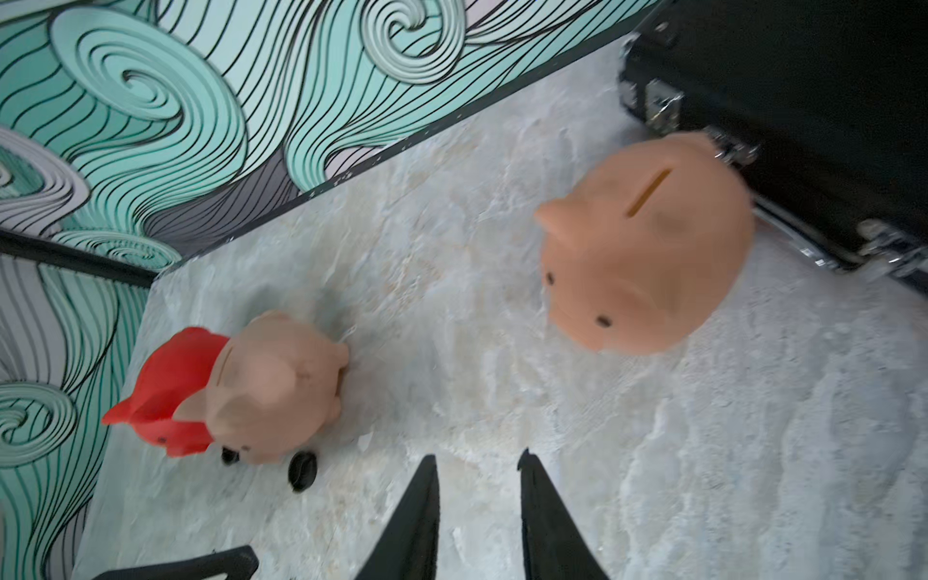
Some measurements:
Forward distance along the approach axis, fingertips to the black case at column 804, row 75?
15.4 centimeters
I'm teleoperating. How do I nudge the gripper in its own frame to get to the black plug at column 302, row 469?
Left 17.3 centimeters, down 21.2 centimeters, forward 15.3 centimeters
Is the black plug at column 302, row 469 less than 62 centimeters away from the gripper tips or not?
Yes
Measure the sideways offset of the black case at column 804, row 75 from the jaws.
Right 18.7 centimeters
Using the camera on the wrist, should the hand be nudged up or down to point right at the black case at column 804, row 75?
Up
